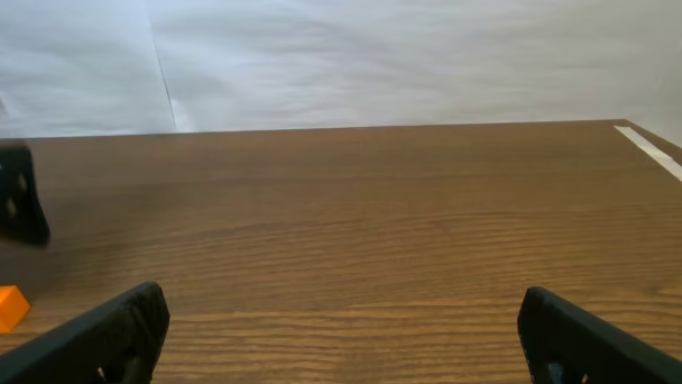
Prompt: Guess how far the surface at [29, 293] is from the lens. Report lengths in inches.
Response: 12.8

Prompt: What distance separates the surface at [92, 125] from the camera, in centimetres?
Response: 60.3

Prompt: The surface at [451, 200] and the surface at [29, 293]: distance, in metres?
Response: 0.434

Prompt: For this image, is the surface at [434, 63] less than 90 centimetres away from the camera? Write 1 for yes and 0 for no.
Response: 1

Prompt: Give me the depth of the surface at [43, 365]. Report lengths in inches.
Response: 2.4

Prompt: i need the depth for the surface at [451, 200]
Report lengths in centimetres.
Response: 43.9

